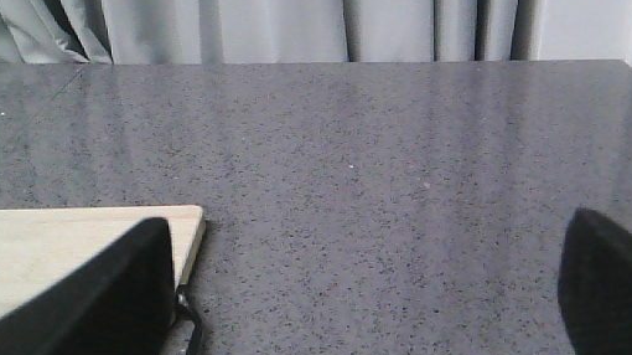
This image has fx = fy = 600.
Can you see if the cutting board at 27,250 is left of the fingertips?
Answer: yep
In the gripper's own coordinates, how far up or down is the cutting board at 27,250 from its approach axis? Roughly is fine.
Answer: 18 centimetres down
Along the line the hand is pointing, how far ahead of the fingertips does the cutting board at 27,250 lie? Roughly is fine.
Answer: approximately 26 centimetres
